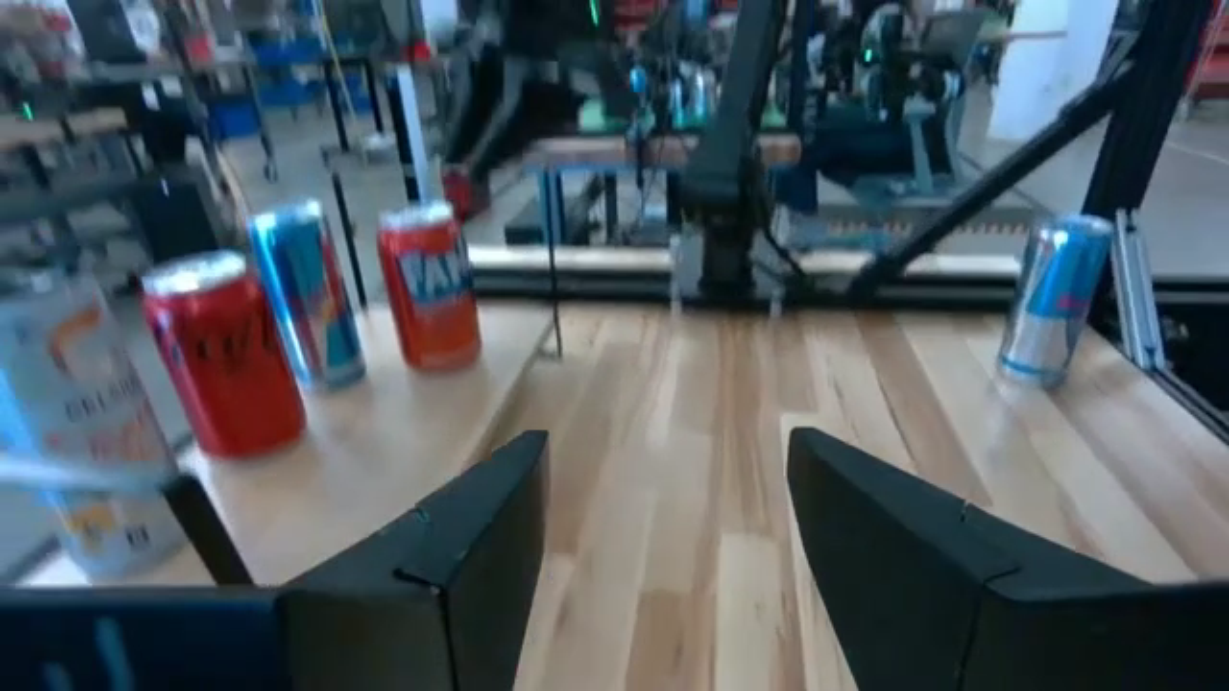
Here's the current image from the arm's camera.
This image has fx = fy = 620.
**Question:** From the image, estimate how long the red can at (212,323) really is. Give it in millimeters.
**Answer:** 128 millimeters

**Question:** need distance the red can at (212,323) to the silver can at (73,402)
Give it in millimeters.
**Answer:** 92 millimeters

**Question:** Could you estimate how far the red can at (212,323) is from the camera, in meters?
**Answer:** 0.354 meters

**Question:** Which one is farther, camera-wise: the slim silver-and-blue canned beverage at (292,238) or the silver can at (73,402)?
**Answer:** the slim silver-and-blue canned beverage

